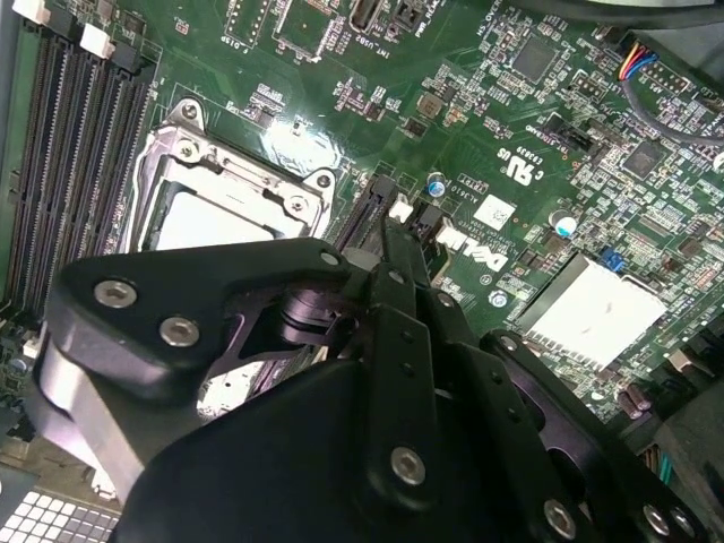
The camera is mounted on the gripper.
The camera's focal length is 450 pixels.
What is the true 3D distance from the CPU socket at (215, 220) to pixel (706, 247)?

roughly 0.204 metres

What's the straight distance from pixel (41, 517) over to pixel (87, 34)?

Roughly 0.230 metres.

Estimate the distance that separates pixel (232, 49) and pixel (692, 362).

Best guess: 0.238 metres.

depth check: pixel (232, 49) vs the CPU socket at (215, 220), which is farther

Farther: the CPU socket at (215, 220)

